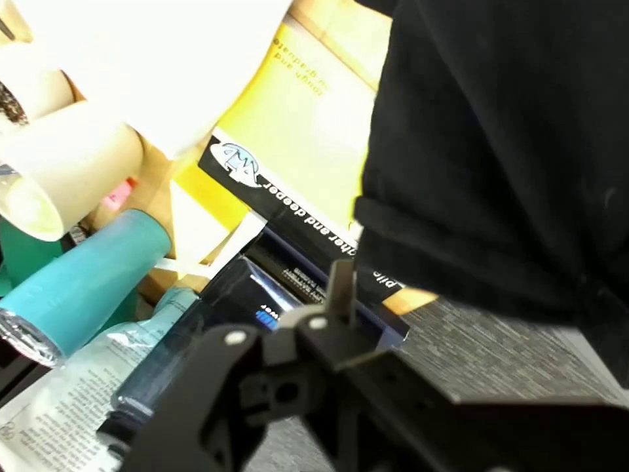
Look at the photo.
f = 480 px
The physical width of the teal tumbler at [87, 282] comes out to 3 inches.
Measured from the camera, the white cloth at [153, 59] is 14 inches away.
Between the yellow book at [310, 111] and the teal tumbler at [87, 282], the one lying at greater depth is the teal tumbler.
